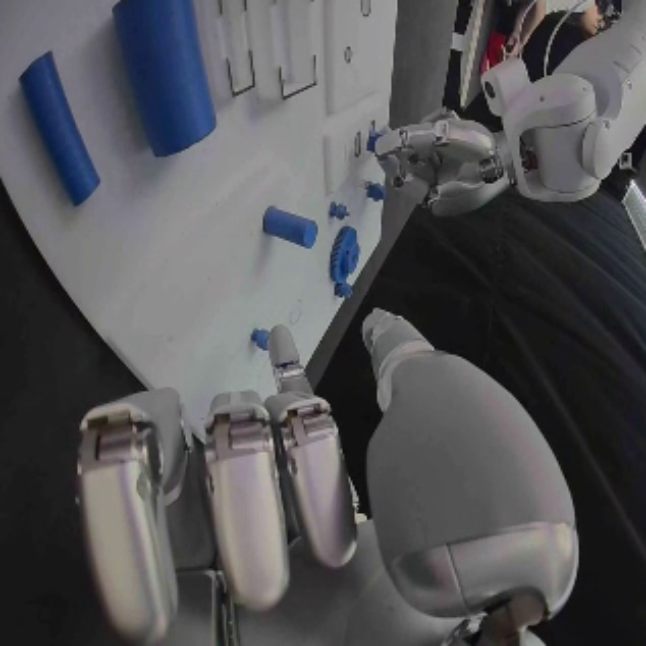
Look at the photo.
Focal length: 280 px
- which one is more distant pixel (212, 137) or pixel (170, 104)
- pixel (212, 137)
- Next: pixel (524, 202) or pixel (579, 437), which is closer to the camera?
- pixel (579, 437)
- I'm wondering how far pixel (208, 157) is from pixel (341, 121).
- 15.4 cm
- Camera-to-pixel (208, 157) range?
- 14.5 cm
